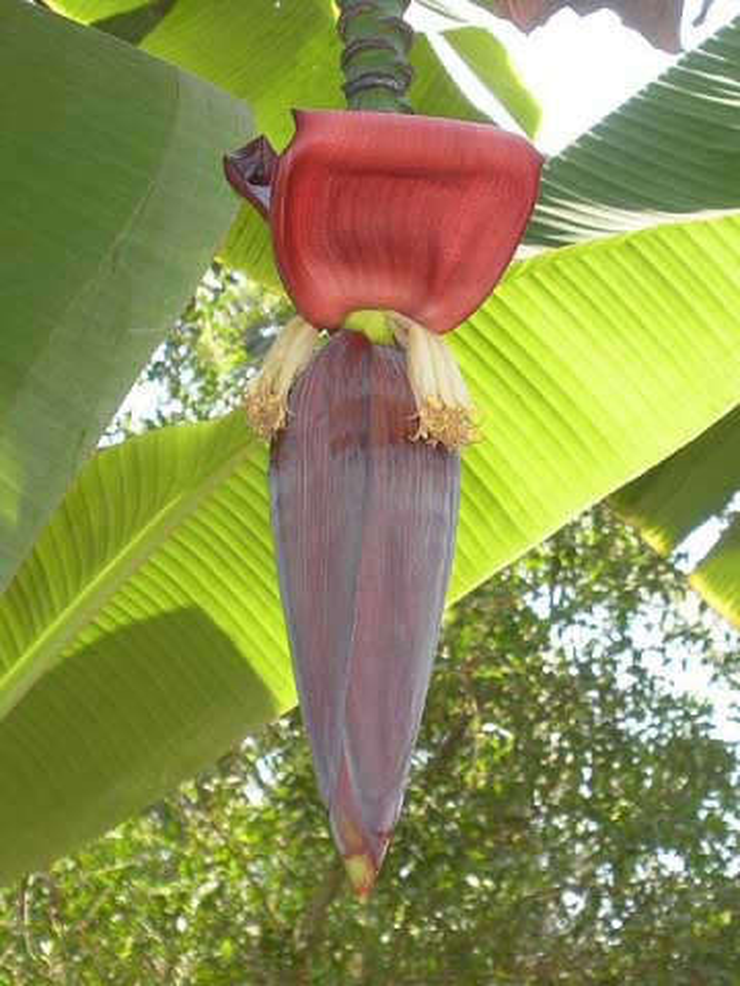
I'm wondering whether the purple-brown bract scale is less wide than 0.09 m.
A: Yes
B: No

A

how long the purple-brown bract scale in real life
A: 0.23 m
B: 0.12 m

A

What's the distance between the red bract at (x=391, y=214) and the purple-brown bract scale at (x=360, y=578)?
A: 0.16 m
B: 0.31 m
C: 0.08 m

A

